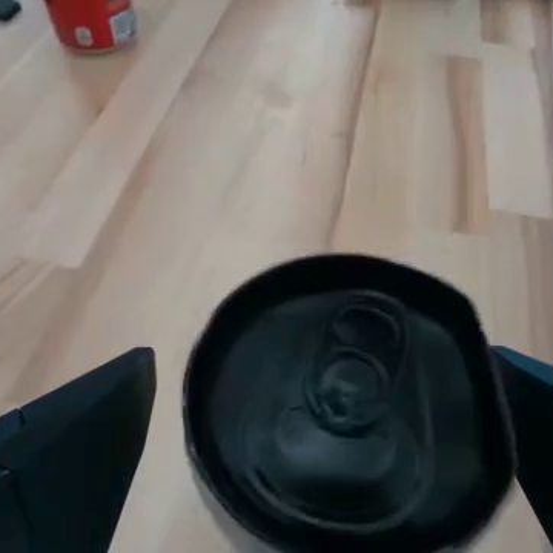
Q: The red can, left of the hand or right of it?
a: right b: left
A: b
Q: In the hand cam, gripper up or down to aim squarely at the red can?
a: up b: down
A: a
Q: What's the approach distance from the fingertips to the red can?
a: 57.6 cm b: 33.0 cm c: 100.5 cm
A: b
